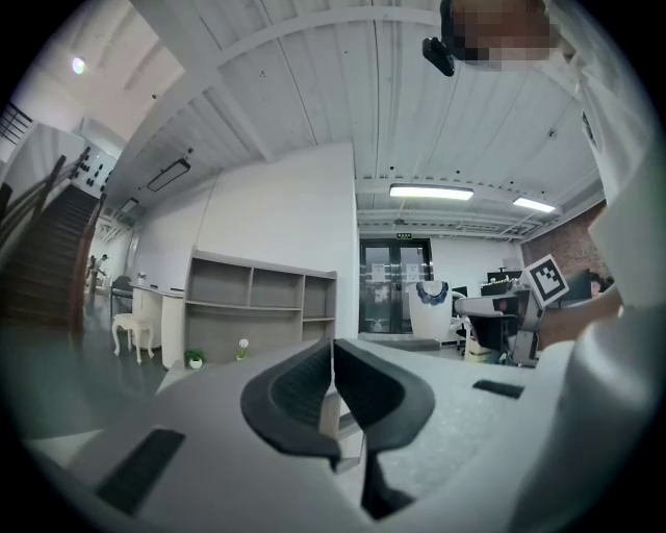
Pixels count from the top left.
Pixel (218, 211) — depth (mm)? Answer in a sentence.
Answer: Relative to the camera, pixel (218, 211) sits at a depth of 1699 mm.
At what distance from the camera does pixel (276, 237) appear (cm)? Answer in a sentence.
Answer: Along the camera's viewing axis, pixel (276, 237) is 143.1 cm out.
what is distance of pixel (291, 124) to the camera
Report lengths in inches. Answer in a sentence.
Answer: In camera coordinates, pixel (291, 124) has a depth of 54.0 in.
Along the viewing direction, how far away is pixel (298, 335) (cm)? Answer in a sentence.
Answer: Pixel (298, 335) sits 90.6 cm from the camera.
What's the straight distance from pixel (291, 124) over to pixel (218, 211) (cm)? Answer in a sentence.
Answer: Taking depth into account, pixel (291, 124) and pixel (218, 211) are 139.0 cm apart.
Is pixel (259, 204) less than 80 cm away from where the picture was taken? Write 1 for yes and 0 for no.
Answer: 0
